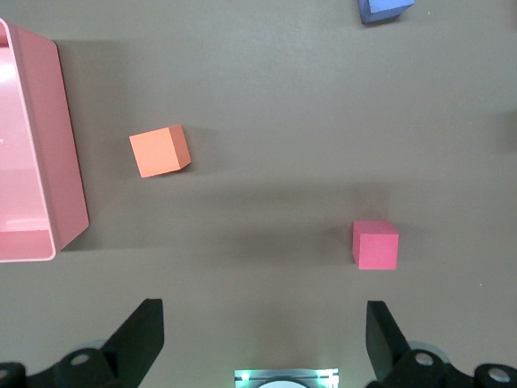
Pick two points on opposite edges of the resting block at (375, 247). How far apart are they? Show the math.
Real span ≈ 7.6 cm
Edges: (375, 221), (375, 268)
Span in pixels = 268 - 221 = 47 px
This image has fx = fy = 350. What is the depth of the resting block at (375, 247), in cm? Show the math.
Depth = focal length · real span / span in pixels = 350 · 7.6 / 47 = 56.6 cm
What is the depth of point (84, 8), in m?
0.507
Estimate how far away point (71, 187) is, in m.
0.535
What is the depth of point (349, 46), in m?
0.518
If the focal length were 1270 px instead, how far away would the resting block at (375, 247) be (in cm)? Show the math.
Depth = focal length · real span / span in pixels = 1270 · 7.6 / 47 = 205.4 cm
